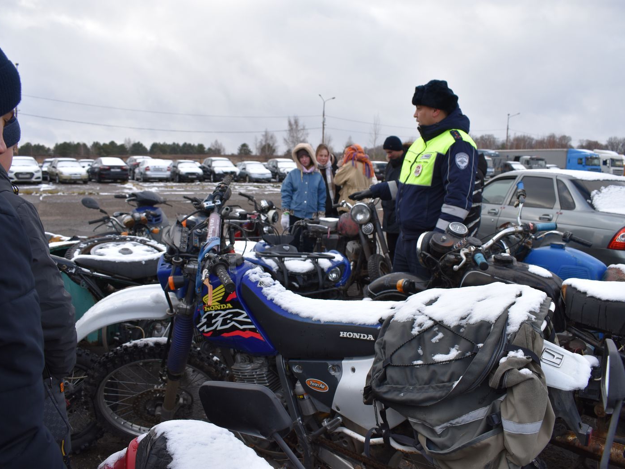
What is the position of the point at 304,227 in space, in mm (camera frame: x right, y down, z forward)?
(-89, -85, 5256)

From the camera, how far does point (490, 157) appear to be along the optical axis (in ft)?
109

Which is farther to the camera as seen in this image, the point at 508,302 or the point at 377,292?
the point at 377,292

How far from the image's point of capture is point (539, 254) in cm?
346

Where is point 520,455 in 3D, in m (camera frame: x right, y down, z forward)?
(0.65, 0.69, 1.41)

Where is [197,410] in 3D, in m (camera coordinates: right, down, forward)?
(-0.77, 1.18, 3.05)

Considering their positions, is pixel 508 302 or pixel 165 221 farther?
pixel 165 221

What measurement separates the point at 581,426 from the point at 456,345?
1.77 feet

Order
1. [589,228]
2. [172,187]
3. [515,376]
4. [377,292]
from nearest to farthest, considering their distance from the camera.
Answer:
[515,376] → [377,292] → [589,228] → [172,187]

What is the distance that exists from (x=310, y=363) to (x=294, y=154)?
14.2 ft

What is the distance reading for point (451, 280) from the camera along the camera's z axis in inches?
114

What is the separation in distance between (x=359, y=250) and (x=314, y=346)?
3.12m

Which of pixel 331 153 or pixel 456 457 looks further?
pixel 331 153

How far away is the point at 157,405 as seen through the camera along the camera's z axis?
279 cm

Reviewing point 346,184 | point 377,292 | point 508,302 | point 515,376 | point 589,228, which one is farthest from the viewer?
point 346,184

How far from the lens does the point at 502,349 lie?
1.53 m

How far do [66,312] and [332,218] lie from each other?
3988 millimetres

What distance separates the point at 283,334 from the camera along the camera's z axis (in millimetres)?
2130

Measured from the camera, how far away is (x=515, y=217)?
6.21m

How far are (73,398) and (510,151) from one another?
1714 inches

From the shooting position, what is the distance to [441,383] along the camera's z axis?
1.58m

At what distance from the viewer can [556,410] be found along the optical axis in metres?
1.60

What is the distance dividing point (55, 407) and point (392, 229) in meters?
4.53
